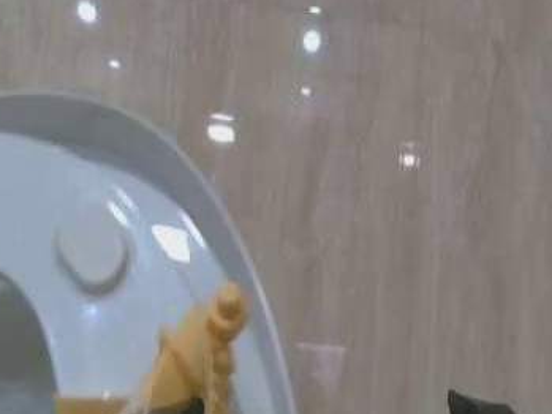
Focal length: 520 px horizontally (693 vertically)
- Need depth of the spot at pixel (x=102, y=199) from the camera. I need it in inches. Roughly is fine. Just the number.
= 12
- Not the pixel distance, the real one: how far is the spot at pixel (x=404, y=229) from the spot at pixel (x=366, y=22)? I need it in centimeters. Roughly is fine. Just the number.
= 20
